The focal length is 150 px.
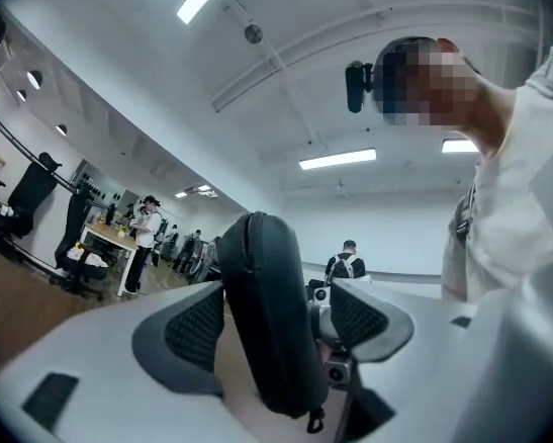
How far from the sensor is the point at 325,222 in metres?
3.409

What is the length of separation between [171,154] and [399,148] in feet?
12.191

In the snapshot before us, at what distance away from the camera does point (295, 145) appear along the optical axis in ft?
9.142

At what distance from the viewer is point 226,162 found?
2.666 metres

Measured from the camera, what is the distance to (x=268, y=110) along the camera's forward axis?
7.286ft

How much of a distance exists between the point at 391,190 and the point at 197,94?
4212 mm

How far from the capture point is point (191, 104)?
193.2cm

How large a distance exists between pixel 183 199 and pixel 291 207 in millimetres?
4323

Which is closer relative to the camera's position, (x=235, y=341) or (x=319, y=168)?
(x=235, y=341)

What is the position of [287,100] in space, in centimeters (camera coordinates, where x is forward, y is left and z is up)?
(196.4, -17.6, 189.1)

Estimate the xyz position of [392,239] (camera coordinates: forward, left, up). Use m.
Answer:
(2.509, -2.211, -0.381)

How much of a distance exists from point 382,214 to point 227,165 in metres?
3.241

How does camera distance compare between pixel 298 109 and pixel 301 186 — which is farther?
pixel 301 186

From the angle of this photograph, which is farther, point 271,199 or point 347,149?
point 271,199

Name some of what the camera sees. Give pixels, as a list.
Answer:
- case [273, 325]

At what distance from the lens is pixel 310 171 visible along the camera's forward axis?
324.0 centimetres

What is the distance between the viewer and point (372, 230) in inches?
109.41

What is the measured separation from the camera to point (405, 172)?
2.381m
